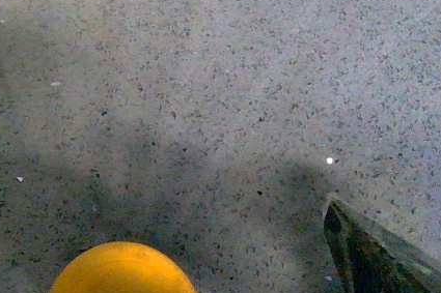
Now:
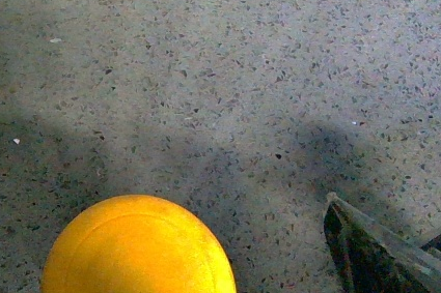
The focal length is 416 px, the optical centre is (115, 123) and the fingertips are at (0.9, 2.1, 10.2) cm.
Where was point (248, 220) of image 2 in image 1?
[231, 252]
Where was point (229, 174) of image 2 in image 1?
[214, 210]
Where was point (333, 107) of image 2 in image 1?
[310, 145]
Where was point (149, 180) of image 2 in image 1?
[141, 216]
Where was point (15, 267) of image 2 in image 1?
out of view
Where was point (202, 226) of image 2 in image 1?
[176, 268]
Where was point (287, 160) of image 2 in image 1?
[268, 197]
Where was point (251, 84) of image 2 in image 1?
[235, 124]
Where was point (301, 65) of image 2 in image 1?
[281, 106]
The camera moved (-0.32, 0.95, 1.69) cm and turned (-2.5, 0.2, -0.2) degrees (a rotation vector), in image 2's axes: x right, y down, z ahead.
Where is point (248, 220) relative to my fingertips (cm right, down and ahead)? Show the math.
Match in image 1: (231, 252)
Lens distortion: small
Corrected for the turn = (231, 252) rotated by (2.5, -0.2, 0.2) degrees = (228, 233)
Shift in x = 228 - 248 = -20 px
Pixels from centre = 228 - 115 = 113 px
Depth = (focal length * move right - pixels from centre * move ahead) / shift = (416 * (-0.32) - 113 * 1.69) / (-20) = (-133.12 - 190.97) / (-20) = -324.09 / (-20) = 16.2 cm
Right of the camera = (x - centre x) * depth / focal length = (248 - 115) * 16.2 / 416 = 5.2 cm
Down from the camera = (y - centre y) * depth / focal length = (220 - 123) * 16.2 / 416 = 3.8 cm
Offset = (right, down, depth) - fingertips = (5.2, 3.8, 16.2) - (0.9, 2.1, 10.2) = (4.3, 1.7, 6.0) cm
Between the fingers? no
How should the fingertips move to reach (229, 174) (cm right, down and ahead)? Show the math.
Match in image 1: (214, 210)
Lens distortion: small
Corrected for the turn = (214, 210) rotated by (2.5, -0.2, 0.2) degrees = (211, 191)
Shift in x = 211 - 229 = -18 px
Pixels from centre = 211 - 115 = 96 px
Depth = (focal length * move right - pixels from centre * move ahead) / shift = (416 * (-0.32) - 96 * 1.69) / (-18) = (-133.12 - 162.24) / (-18) = -295.36 / (-18) = 16.4 cm
Right of the camera = (x - centre x) * depth / focal length = (229 - 115) * 16.4 / 416 = 4.5 cm
Down from the camera = (y - centre y) * depth / focal length = (174 - 123) * 16.4 / 416 = 2.0 cm
Offset = (right, down, depth) - fingertips = (4.5, 2.0, 16.4) - (0.9, 2.1, 10.2) = (3.6, -0.1, 6.2) cm
Between the fingers? no
